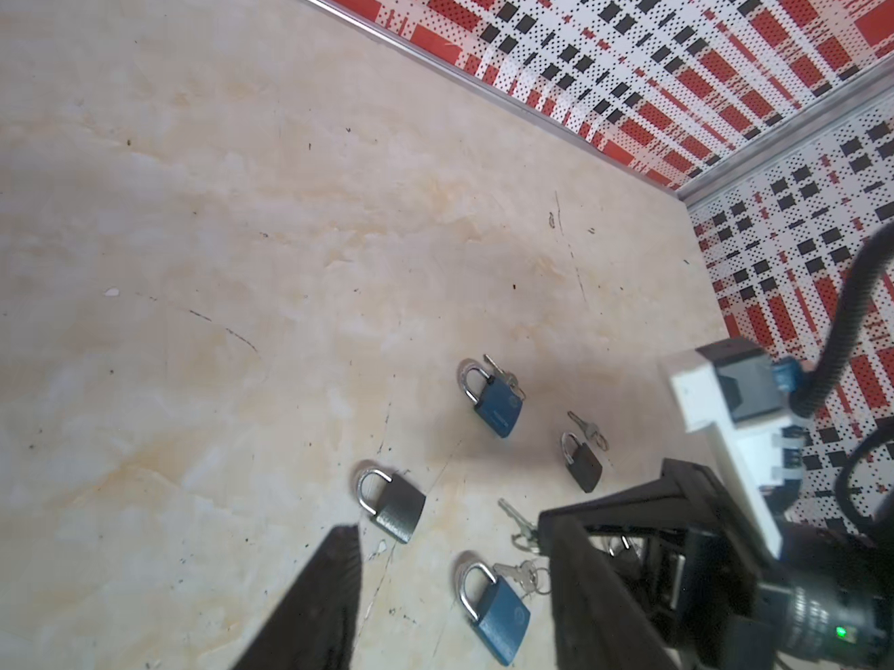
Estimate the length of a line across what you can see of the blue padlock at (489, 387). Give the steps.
Physical size ≈ 6.4 cm
Opposite edges: (464, 360), (517, 417)
Size in the image = sqrt((517 - 464)^2 + (417 - 360)^2) = 78 px
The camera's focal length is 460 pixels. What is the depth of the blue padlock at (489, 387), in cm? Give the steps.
Distance = focal length * physical size / size in the image = 460 * 6.4 / 78 = 37.7 cm
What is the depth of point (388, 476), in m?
0.318
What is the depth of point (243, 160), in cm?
35.2
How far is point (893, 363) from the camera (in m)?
0.613
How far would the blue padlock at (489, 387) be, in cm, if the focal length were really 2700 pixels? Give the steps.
Distance = focal length * physical size / size in the image = 2700 * 6.4 / 78 = 221.5 cm
